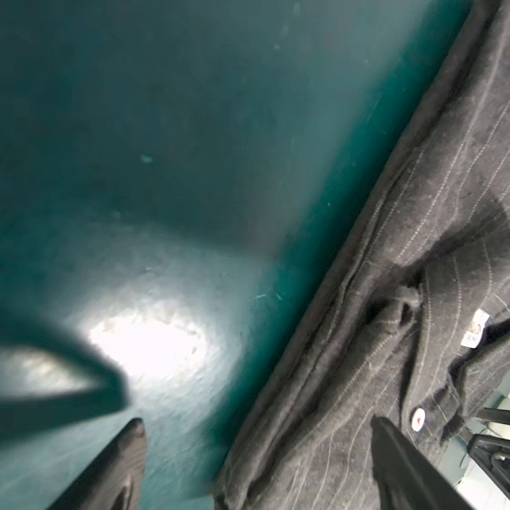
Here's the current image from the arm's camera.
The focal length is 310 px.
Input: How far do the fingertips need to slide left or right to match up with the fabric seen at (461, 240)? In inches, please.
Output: Looks like 3.6 inches to the right.
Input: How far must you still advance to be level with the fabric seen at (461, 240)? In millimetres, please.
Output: Still 65 millimetres.
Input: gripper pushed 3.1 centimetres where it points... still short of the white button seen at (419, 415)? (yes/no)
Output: Yes.
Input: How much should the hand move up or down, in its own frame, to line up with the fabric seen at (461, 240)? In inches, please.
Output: Go 1.4 inches up.
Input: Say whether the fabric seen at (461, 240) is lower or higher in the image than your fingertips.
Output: In the image, the fabric seen at (461, 240) appears higher than the fingertips.
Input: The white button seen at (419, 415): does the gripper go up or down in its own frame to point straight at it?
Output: The gripper should go down.
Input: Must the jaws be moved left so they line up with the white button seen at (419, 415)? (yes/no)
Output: No.
